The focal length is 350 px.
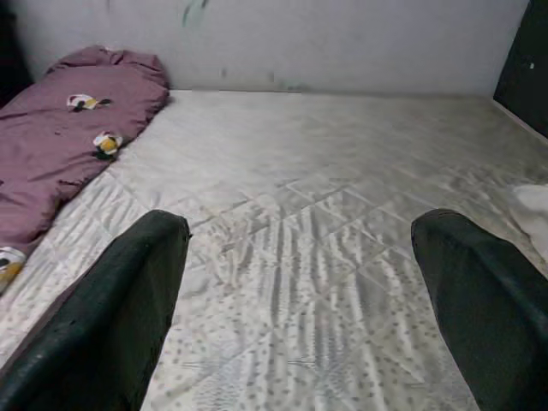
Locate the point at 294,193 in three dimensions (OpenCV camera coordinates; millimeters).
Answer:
(47, -20, 784)

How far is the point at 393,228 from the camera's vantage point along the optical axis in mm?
688

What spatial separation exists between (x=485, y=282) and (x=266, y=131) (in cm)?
99.4

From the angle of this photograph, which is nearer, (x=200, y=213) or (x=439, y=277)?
(x=439, y=277)

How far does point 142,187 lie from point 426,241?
78.9cm

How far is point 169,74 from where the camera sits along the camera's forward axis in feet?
4.36

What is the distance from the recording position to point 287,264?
61.0cm

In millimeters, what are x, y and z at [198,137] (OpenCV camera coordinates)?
(-218, -186, 1006)

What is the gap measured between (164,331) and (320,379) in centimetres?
42.0

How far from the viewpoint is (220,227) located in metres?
0.69

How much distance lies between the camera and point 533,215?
0.63 m

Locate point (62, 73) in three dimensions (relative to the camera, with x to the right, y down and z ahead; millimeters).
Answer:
(-731, -447, 1210)

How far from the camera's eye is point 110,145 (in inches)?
35.79

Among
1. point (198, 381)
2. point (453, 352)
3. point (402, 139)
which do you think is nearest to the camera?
point (453, 352)

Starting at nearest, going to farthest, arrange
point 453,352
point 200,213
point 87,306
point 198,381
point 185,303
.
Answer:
point 87,306
point 453,352
point 198,381
point 185,303
point 200,213

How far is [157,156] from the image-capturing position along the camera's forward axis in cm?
91.8

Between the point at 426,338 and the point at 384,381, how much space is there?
9.7 cm

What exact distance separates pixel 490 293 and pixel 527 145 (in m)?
1.13

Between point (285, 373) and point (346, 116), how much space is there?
867 mm

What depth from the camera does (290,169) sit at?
0.86 meters

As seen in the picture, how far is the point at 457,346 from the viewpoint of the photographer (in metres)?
0.08

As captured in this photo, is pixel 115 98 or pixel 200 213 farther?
pixel 115 98

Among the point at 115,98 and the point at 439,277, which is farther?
the point at 115,98
